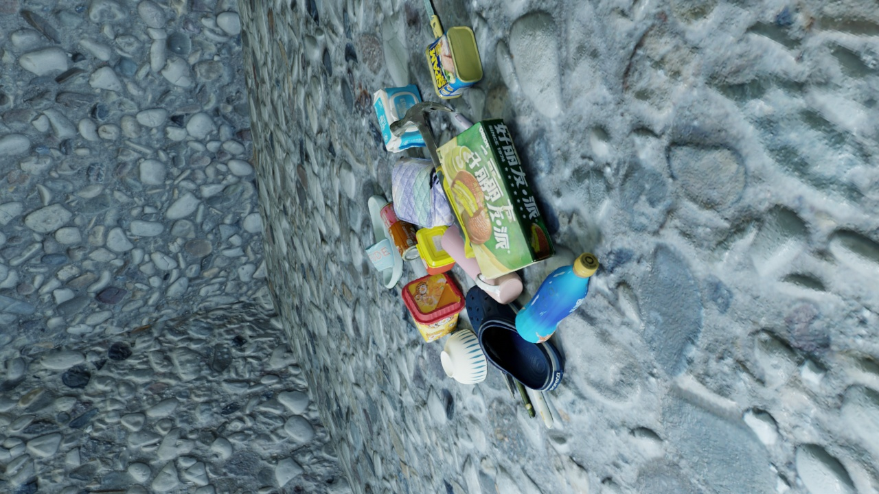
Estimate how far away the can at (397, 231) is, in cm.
148.9
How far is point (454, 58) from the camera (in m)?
1.056
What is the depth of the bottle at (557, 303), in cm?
95.6
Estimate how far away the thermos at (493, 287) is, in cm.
114.7
